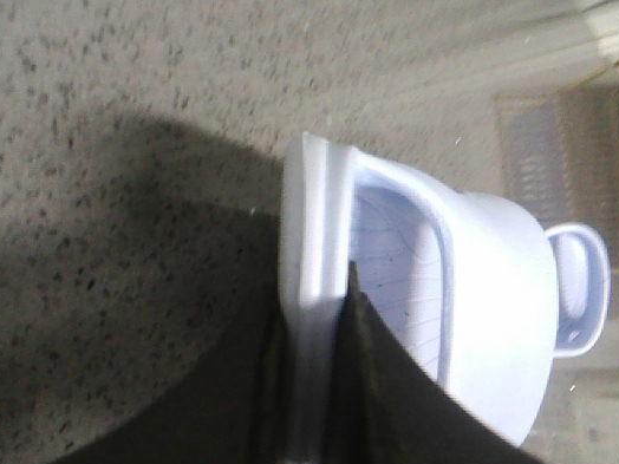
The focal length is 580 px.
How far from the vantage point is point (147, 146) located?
0.172 m

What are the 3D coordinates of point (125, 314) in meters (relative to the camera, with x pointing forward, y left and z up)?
(0.160, 0.050, -0.022)

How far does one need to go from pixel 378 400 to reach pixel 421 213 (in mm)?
108

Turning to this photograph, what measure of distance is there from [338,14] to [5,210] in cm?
19.2

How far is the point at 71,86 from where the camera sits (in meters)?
0.153

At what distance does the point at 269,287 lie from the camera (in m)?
0.123

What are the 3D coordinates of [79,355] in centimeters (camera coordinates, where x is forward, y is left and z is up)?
(14.8, 5.7, -3.1)

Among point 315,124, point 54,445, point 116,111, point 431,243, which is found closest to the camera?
point 54,445

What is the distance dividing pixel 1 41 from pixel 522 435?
8.41 inches

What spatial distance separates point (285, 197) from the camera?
0.127 meters

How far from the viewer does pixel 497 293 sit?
19.9 cm

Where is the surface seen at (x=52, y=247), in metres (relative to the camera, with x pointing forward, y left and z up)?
(0.145, 0.064, -0.004)

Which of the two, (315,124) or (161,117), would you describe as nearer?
(161,117)

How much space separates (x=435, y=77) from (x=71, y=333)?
0.295 metres

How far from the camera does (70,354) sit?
0.146 m

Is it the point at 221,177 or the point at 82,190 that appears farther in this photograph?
the point at 221,177

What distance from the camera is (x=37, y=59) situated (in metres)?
0.146

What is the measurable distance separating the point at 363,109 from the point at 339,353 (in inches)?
7.77

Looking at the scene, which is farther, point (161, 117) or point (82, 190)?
point (161, 117)

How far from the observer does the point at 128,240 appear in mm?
163

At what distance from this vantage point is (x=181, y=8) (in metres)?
0.189

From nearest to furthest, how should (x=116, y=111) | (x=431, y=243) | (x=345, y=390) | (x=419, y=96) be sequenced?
(x=345, y=390), (x=116, y=111), (x=431, y=243), (x=419, y=96)

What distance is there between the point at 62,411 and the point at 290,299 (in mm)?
69
